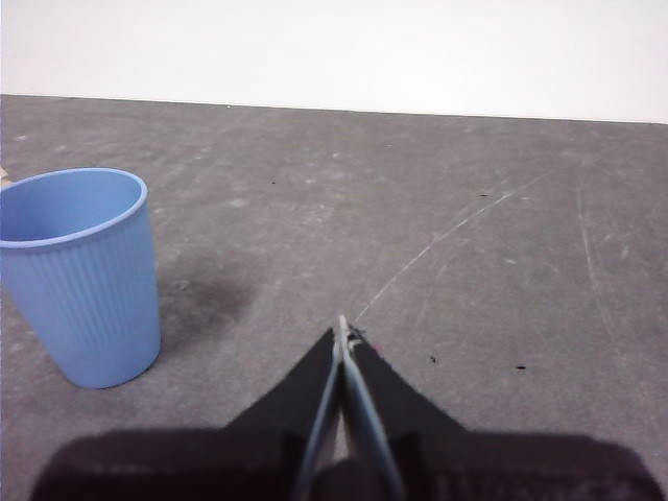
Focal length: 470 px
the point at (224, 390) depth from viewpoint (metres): 0.271
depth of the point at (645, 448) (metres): 0.242
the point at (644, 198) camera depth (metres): 0.484
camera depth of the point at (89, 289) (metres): 0.231
